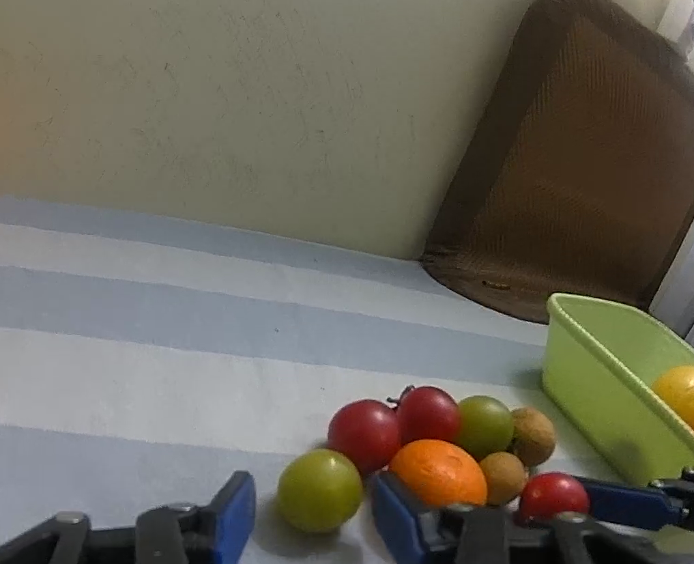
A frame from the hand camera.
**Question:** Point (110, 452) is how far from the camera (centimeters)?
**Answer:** 15.3 cm.

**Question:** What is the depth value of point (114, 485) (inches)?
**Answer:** 5.6 in.

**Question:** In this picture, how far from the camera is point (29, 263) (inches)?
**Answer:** 9.6 in.

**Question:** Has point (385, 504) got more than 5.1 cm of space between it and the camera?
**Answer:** Yes.

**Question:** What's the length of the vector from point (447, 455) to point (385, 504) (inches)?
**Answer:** 2.0 in.

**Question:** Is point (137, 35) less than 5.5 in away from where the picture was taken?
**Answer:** No.

